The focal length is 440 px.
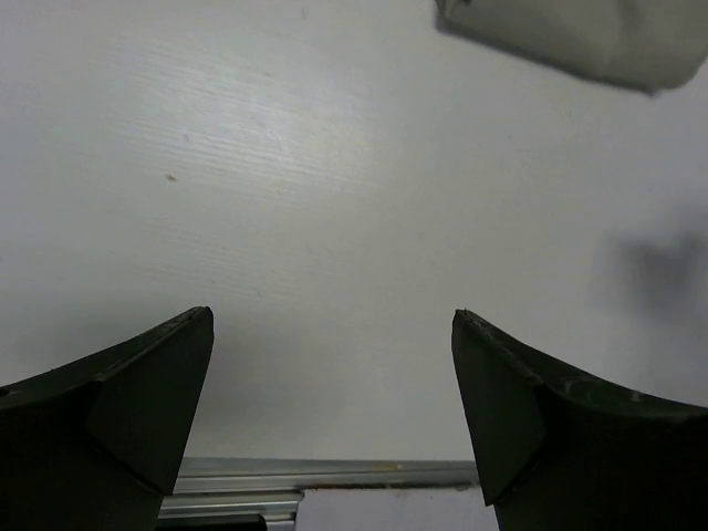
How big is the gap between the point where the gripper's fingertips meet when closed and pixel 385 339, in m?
0.23

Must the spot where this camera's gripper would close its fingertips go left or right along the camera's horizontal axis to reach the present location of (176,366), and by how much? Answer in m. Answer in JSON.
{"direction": "left", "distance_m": 0.042}

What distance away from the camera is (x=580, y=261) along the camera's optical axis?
1.395 feet

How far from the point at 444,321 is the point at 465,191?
0.377ft

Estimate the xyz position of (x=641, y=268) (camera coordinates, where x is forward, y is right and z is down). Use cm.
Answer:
(45.2, 31.0, -0.2)

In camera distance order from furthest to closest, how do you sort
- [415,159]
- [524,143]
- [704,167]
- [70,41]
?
[704,167] → [524,143] → [415,159] → [70,41]

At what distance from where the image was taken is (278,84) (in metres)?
0.32

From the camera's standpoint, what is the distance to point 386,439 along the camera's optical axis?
38.7 cm

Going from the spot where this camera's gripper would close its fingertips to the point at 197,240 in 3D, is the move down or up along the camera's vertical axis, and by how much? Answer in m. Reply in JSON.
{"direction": "up", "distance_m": 0.038}

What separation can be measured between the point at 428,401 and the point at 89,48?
0.38 m

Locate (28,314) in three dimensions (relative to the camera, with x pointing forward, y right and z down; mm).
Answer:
(288, -213, 30)

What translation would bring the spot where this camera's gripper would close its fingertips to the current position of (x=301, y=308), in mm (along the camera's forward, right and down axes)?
(196, -30, 14)

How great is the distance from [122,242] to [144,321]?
0.190 ft

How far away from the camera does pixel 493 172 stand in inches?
14.99

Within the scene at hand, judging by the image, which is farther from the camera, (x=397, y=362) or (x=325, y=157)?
(x=397, y=362)

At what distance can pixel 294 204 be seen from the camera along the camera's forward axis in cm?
33.2

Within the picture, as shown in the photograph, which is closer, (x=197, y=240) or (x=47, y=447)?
(x=47, y=447)

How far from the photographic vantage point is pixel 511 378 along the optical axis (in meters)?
0.09

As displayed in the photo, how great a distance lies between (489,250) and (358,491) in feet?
0.80

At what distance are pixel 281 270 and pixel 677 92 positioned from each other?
434 mm

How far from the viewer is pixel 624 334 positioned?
0.46 metres

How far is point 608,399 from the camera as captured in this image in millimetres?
72

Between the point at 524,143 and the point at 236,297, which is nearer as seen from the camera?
the point at 236,297

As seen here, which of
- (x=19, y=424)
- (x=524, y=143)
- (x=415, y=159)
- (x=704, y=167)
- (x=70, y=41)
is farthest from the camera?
(x=704, y=167)

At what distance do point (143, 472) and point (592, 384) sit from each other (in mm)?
100

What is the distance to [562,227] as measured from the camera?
412 mm

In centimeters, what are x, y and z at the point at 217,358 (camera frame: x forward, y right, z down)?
(33.0, -9.8, 6.8)
